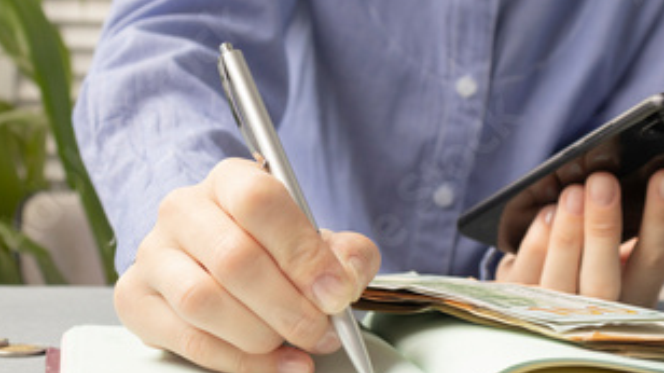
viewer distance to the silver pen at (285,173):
58 cm
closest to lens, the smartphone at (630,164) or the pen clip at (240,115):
the pen clip
